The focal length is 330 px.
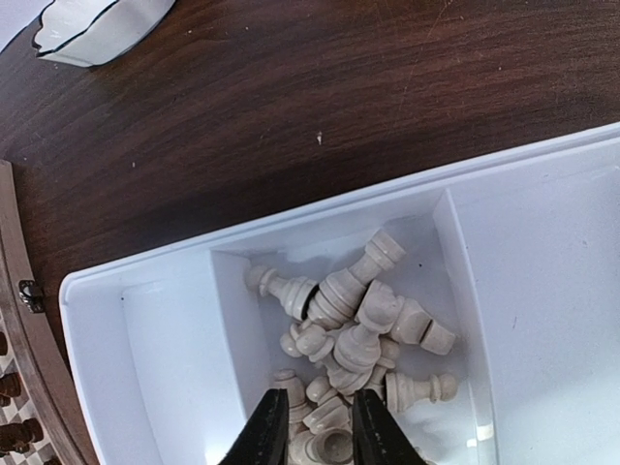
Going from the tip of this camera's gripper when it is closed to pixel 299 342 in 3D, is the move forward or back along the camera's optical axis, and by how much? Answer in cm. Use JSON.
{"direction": "forward", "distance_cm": 2.1}

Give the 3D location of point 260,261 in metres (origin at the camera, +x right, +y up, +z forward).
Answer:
(-0.022, -0.013, 0.132)

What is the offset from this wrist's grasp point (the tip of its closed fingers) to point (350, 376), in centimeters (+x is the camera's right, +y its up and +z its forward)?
(1.0, 0.5, 1.2)

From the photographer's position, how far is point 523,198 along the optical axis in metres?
0.115

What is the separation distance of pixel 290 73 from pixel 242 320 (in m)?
0.117

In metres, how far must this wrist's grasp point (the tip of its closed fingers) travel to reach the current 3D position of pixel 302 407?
0.025

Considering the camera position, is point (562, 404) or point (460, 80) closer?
point (562, 404)

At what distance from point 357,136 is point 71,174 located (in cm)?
18.8

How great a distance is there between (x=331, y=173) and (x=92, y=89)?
19.2 cm

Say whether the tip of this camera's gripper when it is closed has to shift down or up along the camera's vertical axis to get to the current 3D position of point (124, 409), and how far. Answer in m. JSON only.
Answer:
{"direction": "down", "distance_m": 0.033}

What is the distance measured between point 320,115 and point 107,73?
0.555 feet

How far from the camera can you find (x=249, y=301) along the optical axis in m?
0.126

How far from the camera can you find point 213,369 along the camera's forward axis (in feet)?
0.442

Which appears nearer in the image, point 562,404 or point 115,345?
point 562,404

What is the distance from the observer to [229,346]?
0.102 m

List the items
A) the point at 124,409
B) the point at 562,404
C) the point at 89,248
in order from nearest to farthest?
the point at 562,404 < the point at 124,409 < the point at 89,248

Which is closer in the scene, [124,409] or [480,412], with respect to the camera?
[480,412]

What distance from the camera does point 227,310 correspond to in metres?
0.108

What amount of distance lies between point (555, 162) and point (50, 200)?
0.284m

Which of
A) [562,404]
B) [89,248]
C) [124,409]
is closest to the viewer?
[562,404]

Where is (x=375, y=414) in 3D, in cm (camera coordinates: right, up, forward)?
(1.6, -4.7, 7.5)

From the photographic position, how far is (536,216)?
0.114m

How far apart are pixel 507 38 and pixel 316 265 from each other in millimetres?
150

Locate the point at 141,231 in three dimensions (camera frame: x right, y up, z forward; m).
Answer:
(-0.091, -0.001, 0.157)

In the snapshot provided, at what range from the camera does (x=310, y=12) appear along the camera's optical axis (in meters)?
0.155

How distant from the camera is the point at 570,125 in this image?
11.8cm

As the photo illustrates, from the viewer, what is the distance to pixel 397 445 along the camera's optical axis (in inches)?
2.42
